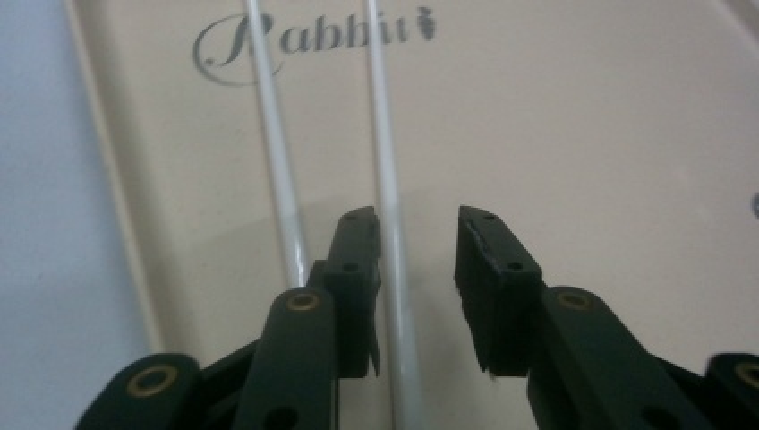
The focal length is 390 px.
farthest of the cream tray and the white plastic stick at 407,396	The cream tray.
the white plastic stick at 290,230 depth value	4.5 inches.
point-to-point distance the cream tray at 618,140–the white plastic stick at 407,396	5.9 inches.
